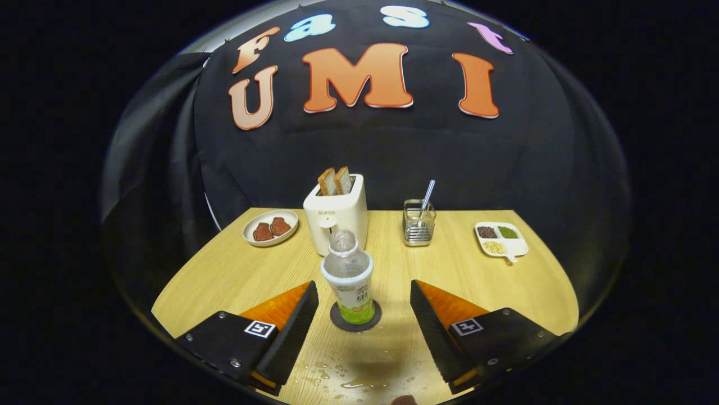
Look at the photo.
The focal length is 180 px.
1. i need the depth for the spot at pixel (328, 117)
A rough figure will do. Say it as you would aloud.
Twenty inches.
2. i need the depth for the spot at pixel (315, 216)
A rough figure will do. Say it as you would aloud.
Fourteen inches.
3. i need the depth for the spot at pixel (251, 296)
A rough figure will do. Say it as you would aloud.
Twelve inches.
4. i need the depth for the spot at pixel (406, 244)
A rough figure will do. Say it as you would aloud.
Eighteen inches.
